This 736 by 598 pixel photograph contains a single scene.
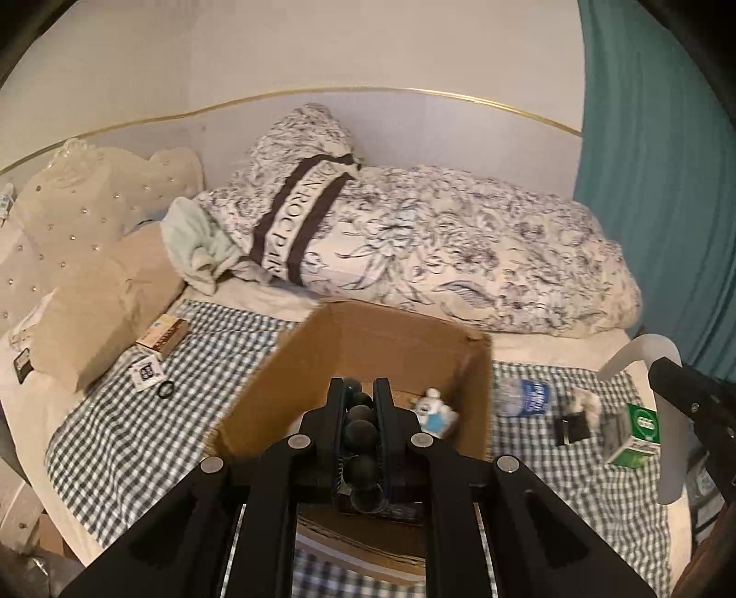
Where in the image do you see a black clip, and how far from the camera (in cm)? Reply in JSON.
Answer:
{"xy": [571, 426], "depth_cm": 32.6}

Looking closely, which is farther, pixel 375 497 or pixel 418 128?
pixel 418 128

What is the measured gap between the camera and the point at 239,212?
0.59 m

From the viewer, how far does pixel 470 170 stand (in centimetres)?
103.6

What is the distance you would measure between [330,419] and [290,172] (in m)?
0.63

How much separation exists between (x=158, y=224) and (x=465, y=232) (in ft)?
2.79

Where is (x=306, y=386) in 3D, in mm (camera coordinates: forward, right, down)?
(373, -68, 95)

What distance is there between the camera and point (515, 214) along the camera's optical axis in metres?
0.67

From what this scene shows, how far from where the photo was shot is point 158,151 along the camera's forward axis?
1062 mm

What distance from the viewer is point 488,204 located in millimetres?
670

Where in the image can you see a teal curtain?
(658, 184)

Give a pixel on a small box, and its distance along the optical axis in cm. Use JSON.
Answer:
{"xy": [162, 334], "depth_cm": 47.7}

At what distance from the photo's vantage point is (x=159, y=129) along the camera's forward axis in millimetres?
1024

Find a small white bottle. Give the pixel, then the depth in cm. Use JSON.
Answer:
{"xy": [432, 410], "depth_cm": 35.5}

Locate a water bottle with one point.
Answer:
(524, 397)

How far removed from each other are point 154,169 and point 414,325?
151.5 cm

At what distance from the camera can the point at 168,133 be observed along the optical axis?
3.598 ft

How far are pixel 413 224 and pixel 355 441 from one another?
545 mm

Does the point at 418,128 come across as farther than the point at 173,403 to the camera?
Yes

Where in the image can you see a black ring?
(164, 390)

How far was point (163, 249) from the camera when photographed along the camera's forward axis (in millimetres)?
608

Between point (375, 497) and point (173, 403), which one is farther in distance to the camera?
point (173, 403)

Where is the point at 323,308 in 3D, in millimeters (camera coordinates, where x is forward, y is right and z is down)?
(373, -44, -9)
